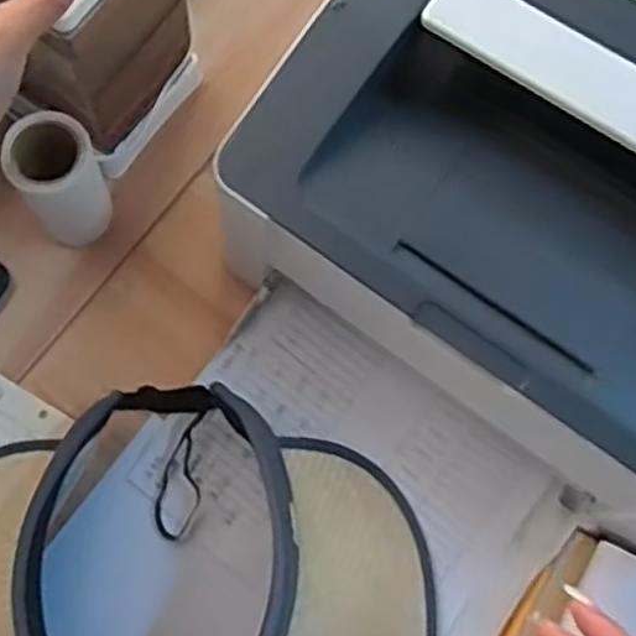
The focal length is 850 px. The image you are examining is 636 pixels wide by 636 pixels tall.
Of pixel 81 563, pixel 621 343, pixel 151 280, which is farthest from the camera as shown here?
pixel 151 280

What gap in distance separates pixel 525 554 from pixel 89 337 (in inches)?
12.13

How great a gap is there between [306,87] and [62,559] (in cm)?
32.5

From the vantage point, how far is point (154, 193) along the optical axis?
0.60m

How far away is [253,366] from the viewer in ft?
1.88

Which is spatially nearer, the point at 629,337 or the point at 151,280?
the point at 629,337

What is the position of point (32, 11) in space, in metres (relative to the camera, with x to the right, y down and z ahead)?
(-0.132, -0.142, 0.370)

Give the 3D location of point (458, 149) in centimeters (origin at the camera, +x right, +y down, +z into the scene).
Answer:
(7.6, -9.3, 46.9)

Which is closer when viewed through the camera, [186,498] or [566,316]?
[566,316]

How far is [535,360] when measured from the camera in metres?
0.43

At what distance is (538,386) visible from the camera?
0.43 meters

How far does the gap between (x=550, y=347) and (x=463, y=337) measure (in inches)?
1.71

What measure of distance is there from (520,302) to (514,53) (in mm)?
133

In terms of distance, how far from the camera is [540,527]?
21.78 inches

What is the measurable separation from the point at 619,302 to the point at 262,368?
223 mm

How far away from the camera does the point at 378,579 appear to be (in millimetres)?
518

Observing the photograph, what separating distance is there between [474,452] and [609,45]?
10.06 inches

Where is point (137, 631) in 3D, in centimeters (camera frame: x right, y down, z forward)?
(-11.1, 18.9, 53.1)

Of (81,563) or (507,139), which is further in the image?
(81,563)

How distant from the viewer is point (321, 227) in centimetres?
44.0

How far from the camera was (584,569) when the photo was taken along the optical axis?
529mm

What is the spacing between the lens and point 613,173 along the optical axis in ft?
1.54

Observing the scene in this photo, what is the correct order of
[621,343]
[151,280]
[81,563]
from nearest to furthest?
[621,343]
[81,563]
[151,280]
